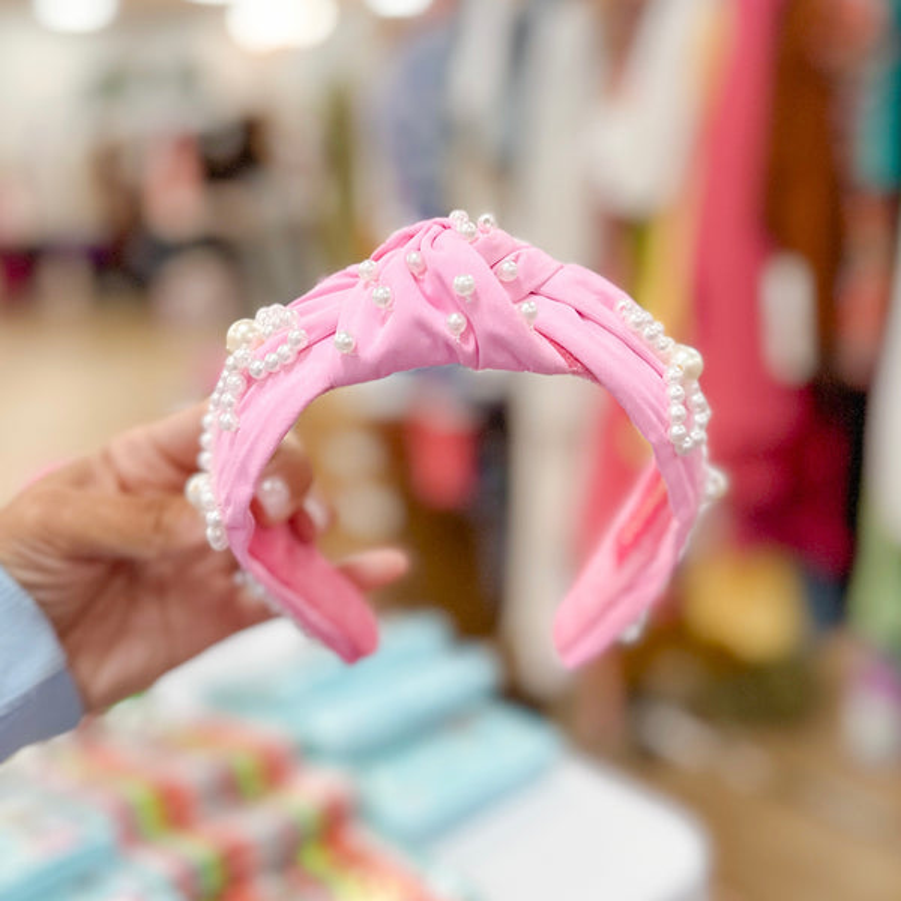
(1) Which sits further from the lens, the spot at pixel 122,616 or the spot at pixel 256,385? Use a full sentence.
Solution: From the camera's viewpoint, the farther of the spot at pixel 256,385 and the spot at pixel 122,616 is the spot at pixel 122,616.
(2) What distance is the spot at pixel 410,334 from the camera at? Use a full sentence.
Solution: The camera sees the spot at pixel 410,334 at a depth of 0.374 m.
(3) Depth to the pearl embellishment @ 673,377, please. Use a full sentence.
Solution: From the look of it, the pearl embellishment @ 673,377 is 0.386 m from the camera.
